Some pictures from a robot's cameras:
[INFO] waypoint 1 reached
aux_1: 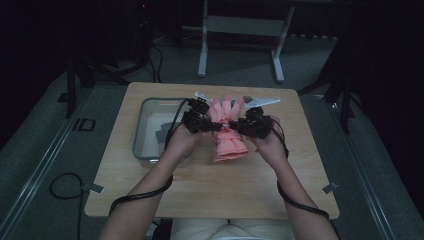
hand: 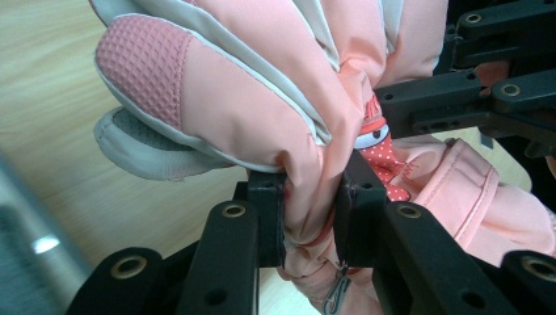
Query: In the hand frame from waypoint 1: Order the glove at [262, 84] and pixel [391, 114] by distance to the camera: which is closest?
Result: the glove at [262, 84]
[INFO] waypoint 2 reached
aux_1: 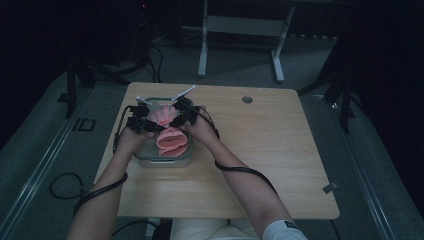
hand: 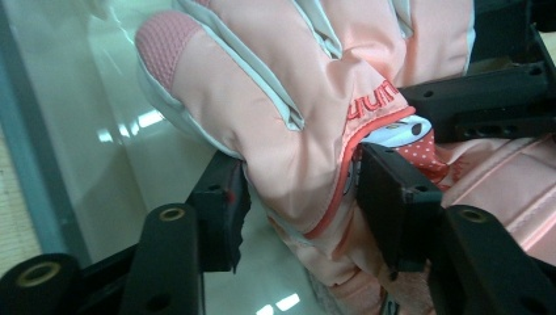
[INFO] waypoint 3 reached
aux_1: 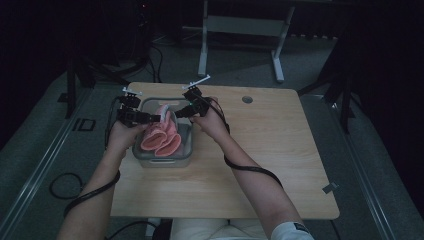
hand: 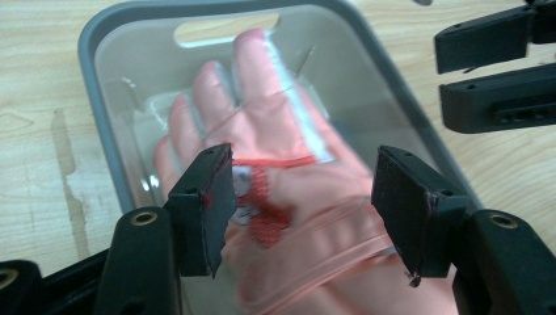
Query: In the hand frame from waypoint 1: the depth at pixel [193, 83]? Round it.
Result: approximately 7 centimeters
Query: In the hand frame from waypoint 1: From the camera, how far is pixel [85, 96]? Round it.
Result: approximately 26 centimeters
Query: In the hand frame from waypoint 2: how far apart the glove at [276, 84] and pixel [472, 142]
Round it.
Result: approximately 8 centimeters
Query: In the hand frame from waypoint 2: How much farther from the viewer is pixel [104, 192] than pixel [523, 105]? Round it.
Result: approximately 5 centimeters
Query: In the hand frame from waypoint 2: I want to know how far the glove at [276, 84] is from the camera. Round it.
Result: approximately 9 centimeters
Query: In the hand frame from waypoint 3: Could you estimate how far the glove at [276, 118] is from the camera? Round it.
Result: approximately 14 centimeters
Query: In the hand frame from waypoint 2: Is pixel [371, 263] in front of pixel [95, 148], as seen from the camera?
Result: yes
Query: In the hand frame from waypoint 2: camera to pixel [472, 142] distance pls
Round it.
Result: approximately 11 centimeters
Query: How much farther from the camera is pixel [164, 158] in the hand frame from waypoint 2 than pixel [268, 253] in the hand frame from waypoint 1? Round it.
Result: 7 centimeters
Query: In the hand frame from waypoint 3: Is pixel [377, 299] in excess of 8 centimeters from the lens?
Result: yes
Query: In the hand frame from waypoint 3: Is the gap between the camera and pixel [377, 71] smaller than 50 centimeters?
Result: yes
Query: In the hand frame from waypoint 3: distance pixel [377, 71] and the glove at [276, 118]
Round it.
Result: approximately 12 centimeters
